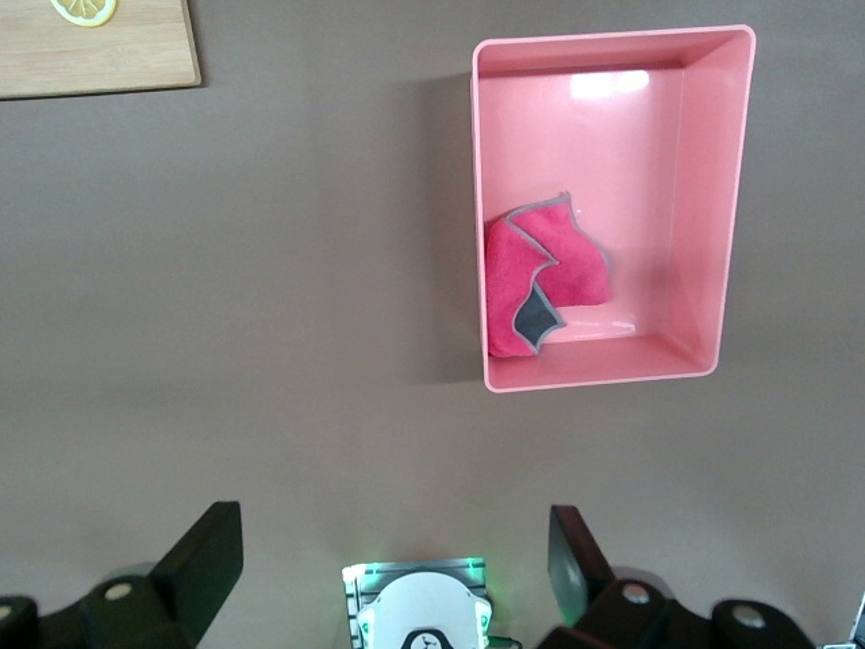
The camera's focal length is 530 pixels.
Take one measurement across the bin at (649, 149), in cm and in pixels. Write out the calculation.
Actual size ~ 32.5 cm
Edge pixels: (611, 33), (625, 382)
Size in the image = sqrt((625 - 611)**2 + (382 - 33)**2) = 349 px
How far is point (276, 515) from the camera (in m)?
0.683
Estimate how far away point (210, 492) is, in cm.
66.6
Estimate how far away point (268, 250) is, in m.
0.572
